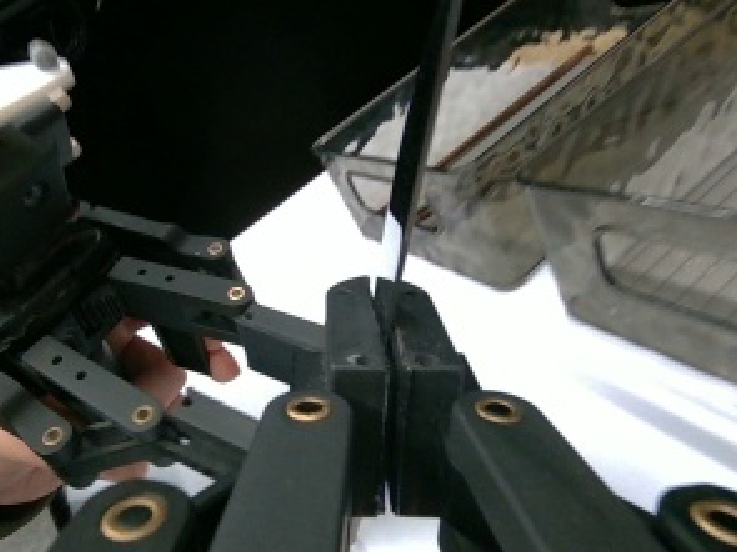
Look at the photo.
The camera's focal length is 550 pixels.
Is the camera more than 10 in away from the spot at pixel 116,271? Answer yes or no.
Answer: no
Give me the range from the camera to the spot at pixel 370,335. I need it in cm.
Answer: roughly 8.4 cm
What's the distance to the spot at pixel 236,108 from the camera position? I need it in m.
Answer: roughly 1.026 m
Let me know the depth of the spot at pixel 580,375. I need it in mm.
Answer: roughly 231 mm
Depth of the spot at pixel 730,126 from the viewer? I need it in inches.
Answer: roughly 11.6 in
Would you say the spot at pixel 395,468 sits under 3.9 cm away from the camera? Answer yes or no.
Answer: no
